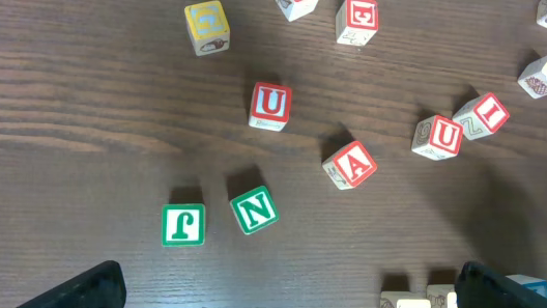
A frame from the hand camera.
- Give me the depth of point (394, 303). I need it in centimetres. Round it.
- 27 centimetres
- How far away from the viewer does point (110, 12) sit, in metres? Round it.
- 0.30 metres
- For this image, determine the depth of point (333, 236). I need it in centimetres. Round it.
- 30 centimetres
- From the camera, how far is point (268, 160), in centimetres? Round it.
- 30 centimetres
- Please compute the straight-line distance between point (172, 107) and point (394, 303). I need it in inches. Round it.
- 10 inches
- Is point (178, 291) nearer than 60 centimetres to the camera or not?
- yes
